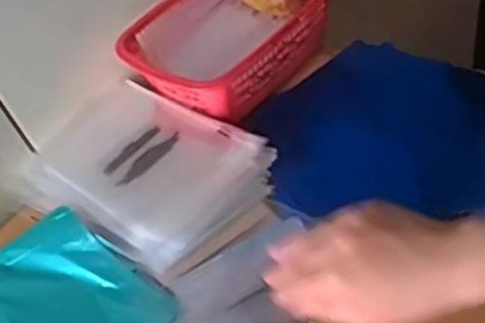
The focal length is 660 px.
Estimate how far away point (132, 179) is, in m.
0.600
